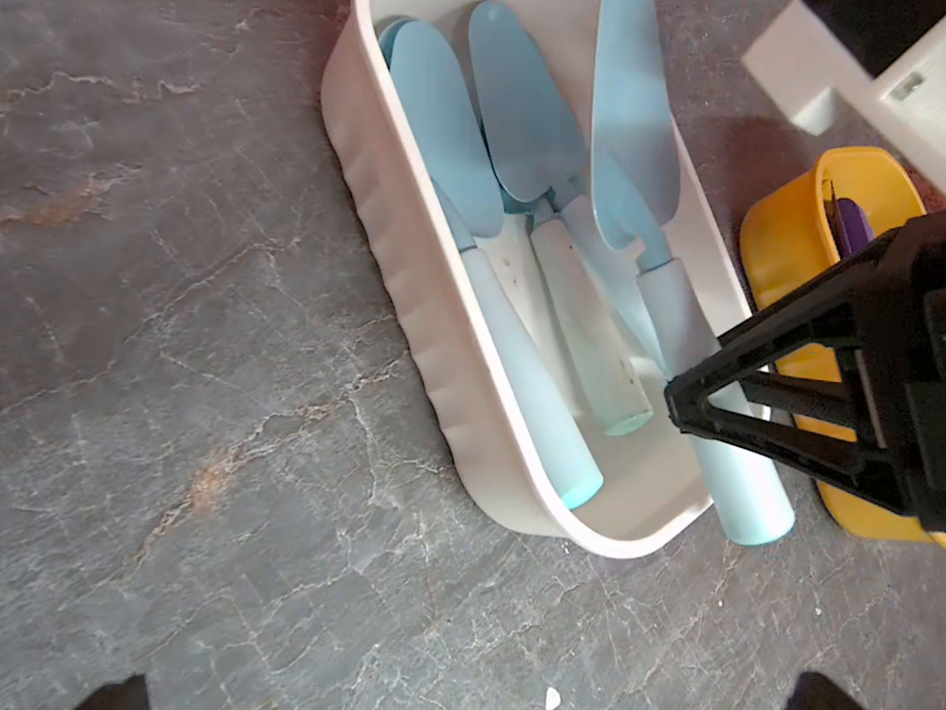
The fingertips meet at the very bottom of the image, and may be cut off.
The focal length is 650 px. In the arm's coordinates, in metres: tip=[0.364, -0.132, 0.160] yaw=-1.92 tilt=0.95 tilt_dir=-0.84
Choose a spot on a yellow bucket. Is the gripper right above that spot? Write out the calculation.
Yellow bucket: at (789, 249)
Going straight down, the gripper lands at: (209, 640)
Offset right in the picture ≈ 0.319 m
Offset up in the picture ≈ 0.200 m
Picture right, in the arm's axes = (cos(yaw), sin(yaw)) = (cos(-1.92), sin(-1.92)) = (-0.342, -0.940)
Picture up, in the arm's axes = (-sin(yaw), cos(yaw)) = (0.940, -0.342)
Move = offset right × picture right + offset up × picture up = 0.319 × (-0.342, -0.940) + 0.200 × (0.940, -0.342) = (0.079, -0.368) m
Goal = tip + move = (0.364, -0.132) + (0.079, -0.368) = (0.443, -0.500) m
Distance to move = √(0.079² + (-0.368)²) = 0.376 m
Lined up (within 0.02 m)? 0.376 ≥ 0.02, so no
